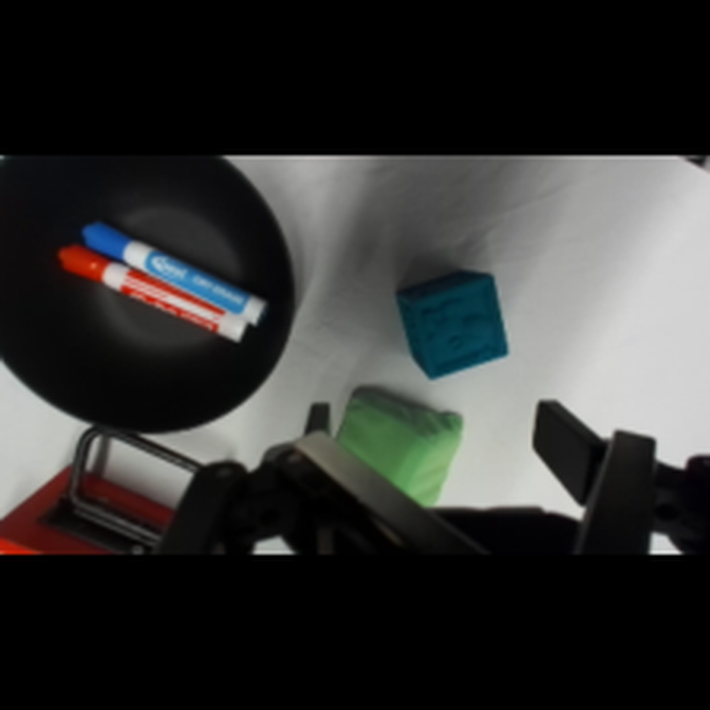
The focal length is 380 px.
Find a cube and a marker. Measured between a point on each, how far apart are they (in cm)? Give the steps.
Cube: at (451, 324), depth ≈ 25.1 cm
Marker: at (77, 261), depth ≈ 24.4 cm
Gap in the image plane ≈ 24.3 cm
Depth gap = 25.1 - 24.4 = 0.7 cm
Distance = √(gap in the image plane² + depth gap²) = √(24.3² + 0.7²) = 24.3 cm
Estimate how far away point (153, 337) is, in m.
0.279
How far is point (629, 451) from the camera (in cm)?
9.6
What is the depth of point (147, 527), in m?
0.272
